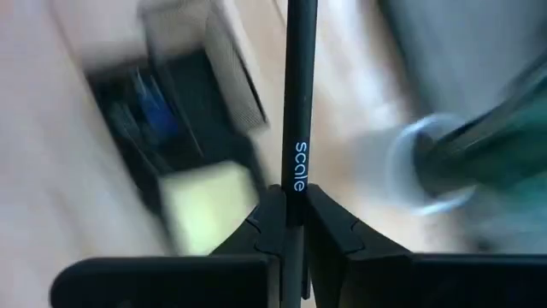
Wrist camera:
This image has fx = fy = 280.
Which is at less depth: point (311, 14) or point (429, 190)? Point (311, 14).
How much distance separates the camera from point (451, 16)? 0.407 m.
Depth estimate for point (335, 127), please. 0.334 m.
What is the direct line distance between point (38, 187) and point (335, 127)? 0.297 m.
What's the camera's distance to point (38, 187)? 0.230 m.
Identify whichever of point (448, 51) and point (269, 97) lies farther from the camera. Point (448, 51).
